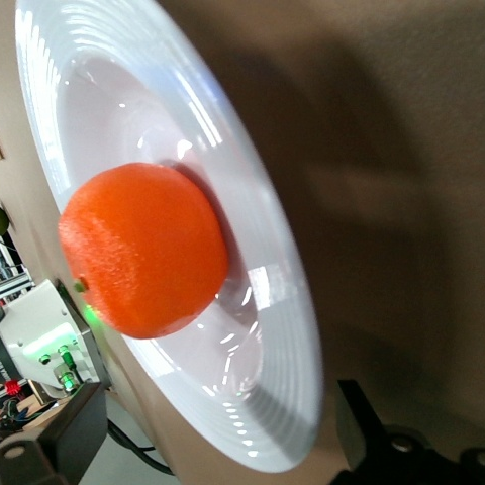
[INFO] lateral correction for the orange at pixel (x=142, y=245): left
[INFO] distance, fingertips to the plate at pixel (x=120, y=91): 13 centimetres
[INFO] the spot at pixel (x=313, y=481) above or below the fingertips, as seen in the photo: below
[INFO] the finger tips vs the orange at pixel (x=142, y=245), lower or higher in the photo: lower
